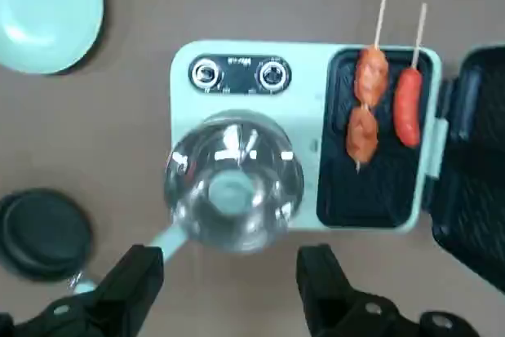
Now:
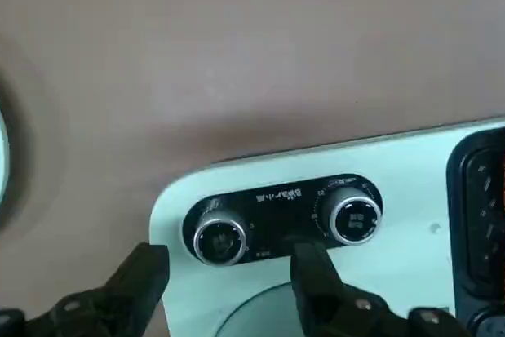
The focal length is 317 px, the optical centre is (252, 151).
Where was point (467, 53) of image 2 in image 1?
[366, 12]
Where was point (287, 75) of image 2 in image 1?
[261, 4]
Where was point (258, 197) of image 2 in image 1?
[228, 59]
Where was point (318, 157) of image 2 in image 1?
[262, 44]
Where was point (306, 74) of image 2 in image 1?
[271, 6]
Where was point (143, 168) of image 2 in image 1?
[171, 42]
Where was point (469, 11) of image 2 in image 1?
out of view
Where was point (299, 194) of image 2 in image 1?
[249, 61]
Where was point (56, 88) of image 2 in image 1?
out of view
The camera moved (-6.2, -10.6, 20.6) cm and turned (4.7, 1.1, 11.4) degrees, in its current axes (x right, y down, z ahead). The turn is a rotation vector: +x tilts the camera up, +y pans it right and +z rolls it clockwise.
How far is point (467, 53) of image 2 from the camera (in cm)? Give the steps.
In image 1: (366, 12)
Lens distortion: small
With the camera's turn undone = (366, 12) rotated by (-4.7, -1.1, -11.4) degrees = (330, 24)
Shift in x = 330 - 467 = -137 px
Pixels from centre = 330 - 252 = 78 px
Depth = (focal length * move right - pixels from centre * move ahead) / shift = (317 * (-6.2) - 78 * 20.6) / (-137) = (-1965.4 - 1606.8) / (-137) = -3572.2 / (-137) = 26.1 cm
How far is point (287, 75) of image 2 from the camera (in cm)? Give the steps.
In image 1: (261, 4)
Lens distortion: small
With the camera's turn undone = (261, 4) rotated by (-4.7, -1.1, -11.4) degrees = (229, 36)
Shift in x = 229 - 287 = -58 px
Pixels from centre = 229 - 252 = -23 px
Depth = (focal length * move right - pixels from centre * move ahead) / shift = (317 * (-6.2) - (-23) * 20.6) / (-58) = (-1965.4 - (-473.8)) / (-58) = -1491.6 / (-58) = 25.7 cm
